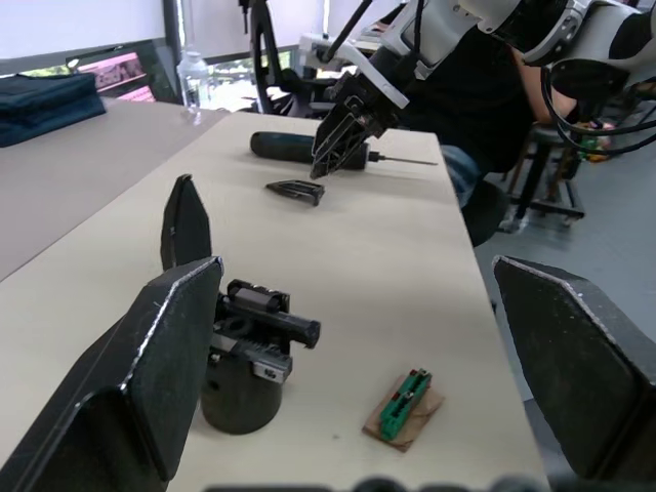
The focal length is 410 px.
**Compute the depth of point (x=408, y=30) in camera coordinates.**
about 0.398 m

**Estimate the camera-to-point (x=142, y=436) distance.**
about 0.062 m

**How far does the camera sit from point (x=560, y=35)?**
about 0.336 m

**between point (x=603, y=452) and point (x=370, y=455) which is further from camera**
point (x=370, y=455)

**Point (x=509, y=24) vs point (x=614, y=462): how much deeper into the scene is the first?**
about 0.280 m

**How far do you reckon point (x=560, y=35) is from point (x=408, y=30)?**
about 0.136 m

